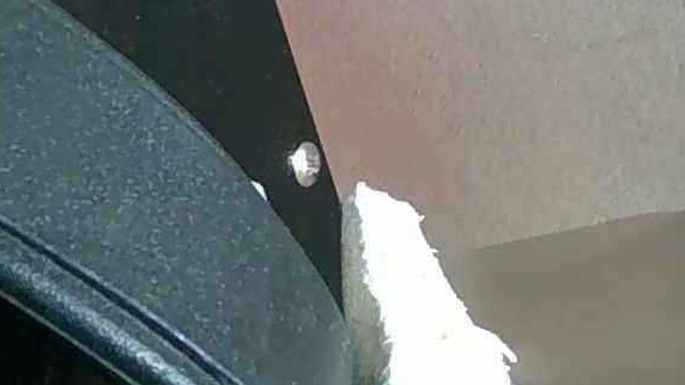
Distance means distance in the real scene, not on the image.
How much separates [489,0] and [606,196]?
0.112 meters

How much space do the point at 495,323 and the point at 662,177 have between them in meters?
0.147

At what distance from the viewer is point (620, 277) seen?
1.330 feet

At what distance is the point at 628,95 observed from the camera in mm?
332

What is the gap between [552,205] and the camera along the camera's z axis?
386 mm

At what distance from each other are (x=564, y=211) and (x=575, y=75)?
7.9 cm

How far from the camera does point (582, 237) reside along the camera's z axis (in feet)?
1.299

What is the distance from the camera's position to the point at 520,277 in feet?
1.412

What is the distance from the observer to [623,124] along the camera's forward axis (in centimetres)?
34.2

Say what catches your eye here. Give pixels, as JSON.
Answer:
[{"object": "case", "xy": [44, 217]}]

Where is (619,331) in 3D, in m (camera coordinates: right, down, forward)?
(0.148, 0.077, 0.436)

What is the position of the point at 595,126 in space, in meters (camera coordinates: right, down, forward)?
(0.105, -0.027, 0.347)

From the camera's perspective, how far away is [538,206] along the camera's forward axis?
39.0 centimetres

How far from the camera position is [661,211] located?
367mm
